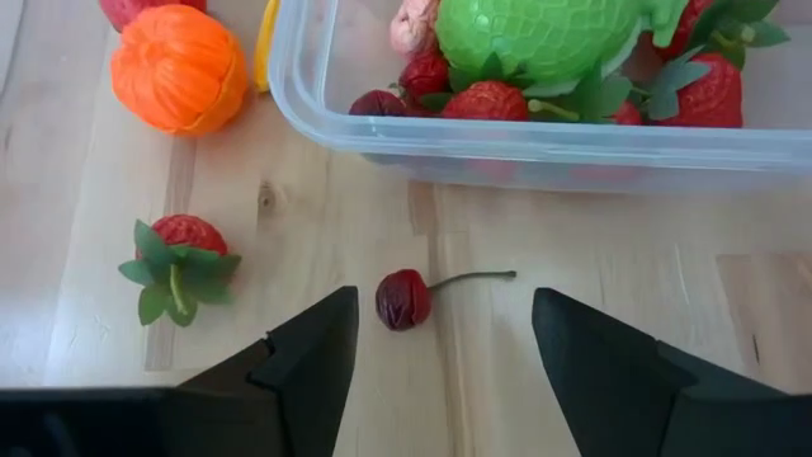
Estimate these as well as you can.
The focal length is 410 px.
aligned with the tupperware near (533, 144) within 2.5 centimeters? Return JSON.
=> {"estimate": false}
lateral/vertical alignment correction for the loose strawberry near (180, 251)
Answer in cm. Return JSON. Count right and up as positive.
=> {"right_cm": -9.0, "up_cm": 0.0}
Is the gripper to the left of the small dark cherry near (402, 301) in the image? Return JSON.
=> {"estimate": false}
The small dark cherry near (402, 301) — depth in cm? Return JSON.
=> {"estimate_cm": 14.2}
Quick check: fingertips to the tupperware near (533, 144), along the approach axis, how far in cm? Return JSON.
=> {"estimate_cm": 0.7}
